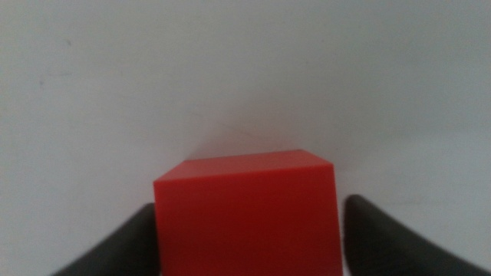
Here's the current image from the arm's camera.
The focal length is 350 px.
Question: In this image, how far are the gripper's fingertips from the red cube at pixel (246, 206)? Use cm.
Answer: 2.1 centimetres

